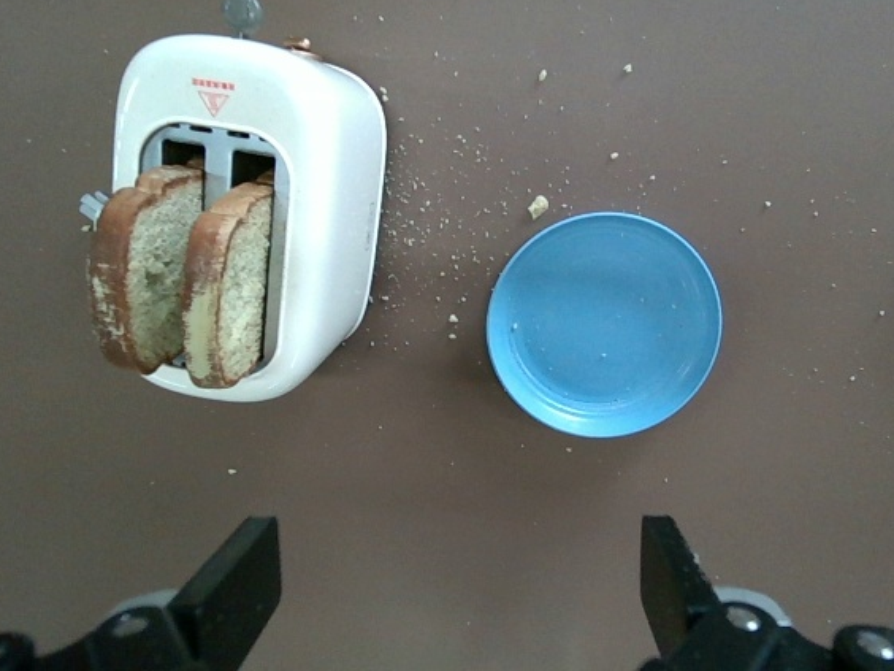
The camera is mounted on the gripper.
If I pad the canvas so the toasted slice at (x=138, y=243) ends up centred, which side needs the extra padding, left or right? Left.
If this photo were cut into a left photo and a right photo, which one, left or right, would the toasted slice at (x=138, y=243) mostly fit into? Left.
